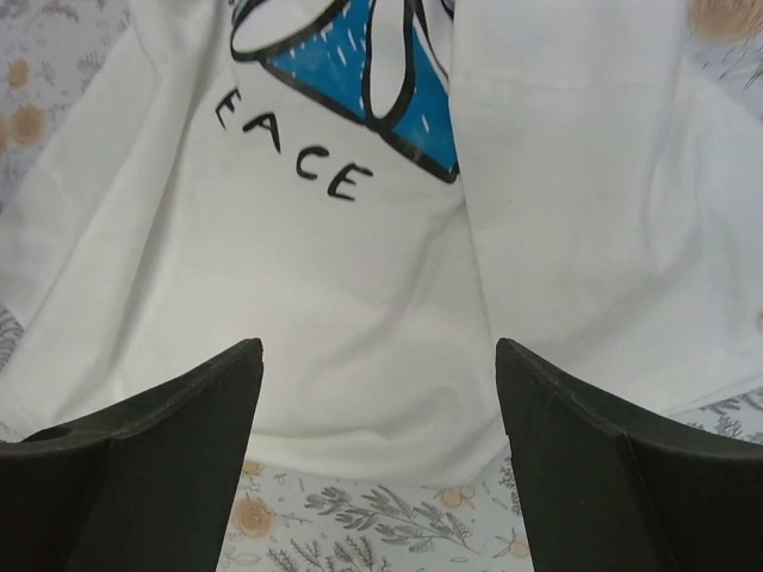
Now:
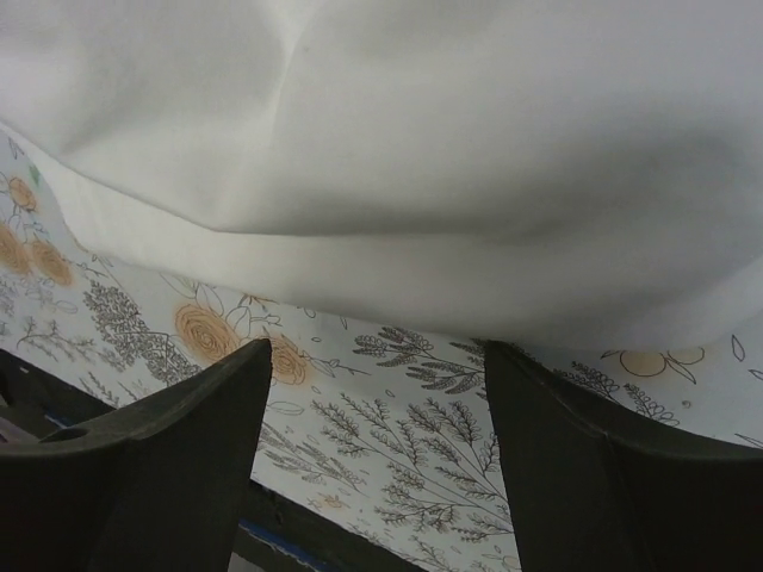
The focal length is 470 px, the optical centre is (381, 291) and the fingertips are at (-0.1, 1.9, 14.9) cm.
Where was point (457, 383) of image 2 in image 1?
[364, 522]
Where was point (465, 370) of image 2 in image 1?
[369, 512]
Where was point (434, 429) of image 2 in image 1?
[349, 560]
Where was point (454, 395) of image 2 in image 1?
[362, 531]
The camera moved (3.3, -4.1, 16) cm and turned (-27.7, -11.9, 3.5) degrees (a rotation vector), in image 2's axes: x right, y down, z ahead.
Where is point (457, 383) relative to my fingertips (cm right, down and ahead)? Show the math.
Same point in image 1: (364, 522)
Lens distortion: small
With the camera's turn undone = (364, 522) rotated by (27.7, 11.9, -3.5) degrees = (467, 277)
Shift in y = 277 − 383 = -106 px
Pixels from centre = 277 − 291 = -14 px
Depth = (focal length × move down − pixels from centre × move ahead) ÷ shift = (470 × (-4.1) − (-14) × 16) ÷ (-106) = (-1927 − (-224)) ÷ (-106) = -1703 ÷ (-106) = 16.1 cm
Right of the camera = (x − centre x) × depth ÷ focal length = (457 − 381) × 16.1 ÷ 470 = 2.6 cm
Down from the camera = (y − centre y) × depth ÷ focal length = (383 − 291) × 16.1 ÷ 470 = 3.2 cm
Offset = (right, down, depth) − fingertips = (2.6, 3.2, 16.1) − (-0.1, 1.9, 14.9) = (2.7, 1.3, 1.2) cm
Would closing now pinch that exact spot? maybe
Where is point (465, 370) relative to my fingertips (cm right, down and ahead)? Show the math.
Same point in image 1: (369, 512)
Lens distortion: small
With the camera's turn undone = (369, 512) rotated by (27.7, 11.9, -3.5) degrees = (472, 269)
Shift in y = 269 − 370 = -101 px
Pixels from centre = 269 − 291 = -22 px
Depth = (focal length × move down − pixels from centre × move ahead) ÷ shift = (470 × (-4.1) − (-22) × 16) ÷ (-101) = (-1927 − (-352)) ÷ (-101) = -1575 ÷ (-101) = 15.6 cm
Right of the camera = (x − centre x) × depth ÷ focal length = (465 − 381) × 15.6 ÷ 470 = 2.8 cm
Down from the camera = (y − centre y) × depth ÷ focal length = (370 − 291) × 15.6 ÷ 470 = 2.6 cm
Offset = (right, down, depth) − fingertips = (2.8, 2.6, 15.6) − (-0.1, 1.9, 14.9) = (2.9, 0.7, 0.7) cm
Would closing now pinch that exact spot? maybe
